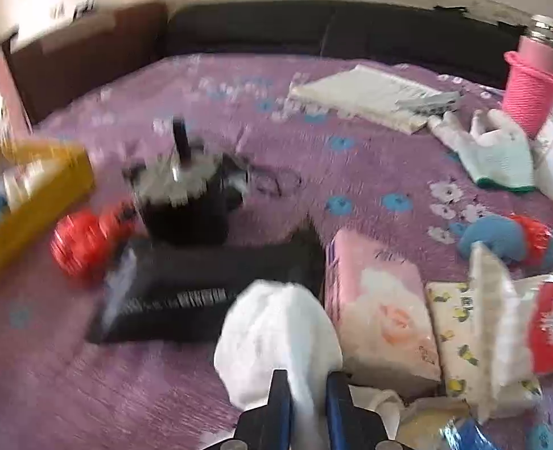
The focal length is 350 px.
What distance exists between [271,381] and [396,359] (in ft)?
0.178

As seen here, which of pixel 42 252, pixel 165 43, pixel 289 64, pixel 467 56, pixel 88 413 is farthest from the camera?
pixel 165 43

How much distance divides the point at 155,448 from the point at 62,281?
0.148 m

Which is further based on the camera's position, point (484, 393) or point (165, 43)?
point (165, 43)

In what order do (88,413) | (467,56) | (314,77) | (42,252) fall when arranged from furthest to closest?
(467,56)
(314,77)
(42,252)
(88,413)

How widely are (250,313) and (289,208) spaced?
0.145 metres

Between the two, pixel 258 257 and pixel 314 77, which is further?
pixel 314 77

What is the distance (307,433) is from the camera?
9.5cm

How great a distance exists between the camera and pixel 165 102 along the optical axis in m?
0.497

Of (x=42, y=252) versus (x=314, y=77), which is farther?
(x=314, y=77)

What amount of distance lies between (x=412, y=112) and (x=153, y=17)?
5.837ft

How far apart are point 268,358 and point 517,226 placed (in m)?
0.189

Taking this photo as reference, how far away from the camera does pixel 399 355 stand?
131mm

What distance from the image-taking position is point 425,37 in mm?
1204

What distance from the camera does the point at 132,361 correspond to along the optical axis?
170mm

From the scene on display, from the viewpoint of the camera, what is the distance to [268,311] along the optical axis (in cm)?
12.1

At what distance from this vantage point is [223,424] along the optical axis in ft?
0.468

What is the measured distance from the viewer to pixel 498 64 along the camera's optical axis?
43.99 inches

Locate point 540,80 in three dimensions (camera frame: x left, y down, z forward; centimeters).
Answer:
(-33.2, -21.1, 33.5)

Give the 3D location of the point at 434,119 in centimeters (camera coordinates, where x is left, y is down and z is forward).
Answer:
(-18.4, -13.3, 37.6)

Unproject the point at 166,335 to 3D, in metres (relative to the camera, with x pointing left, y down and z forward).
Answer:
(0.059, 0.056, 0.172)

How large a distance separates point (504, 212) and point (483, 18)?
4.900 ft

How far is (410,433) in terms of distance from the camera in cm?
10.4
